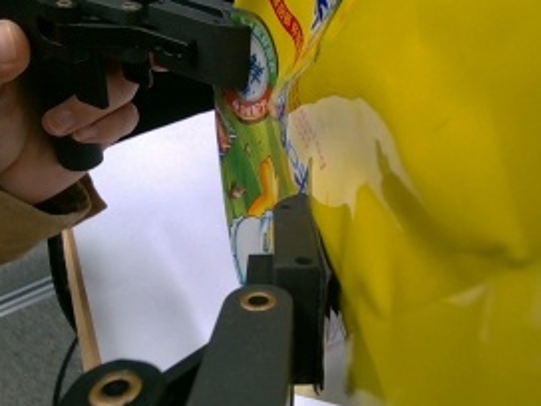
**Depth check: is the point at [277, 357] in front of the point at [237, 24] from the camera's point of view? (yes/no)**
yes

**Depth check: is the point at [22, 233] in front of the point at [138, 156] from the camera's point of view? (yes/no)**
yes

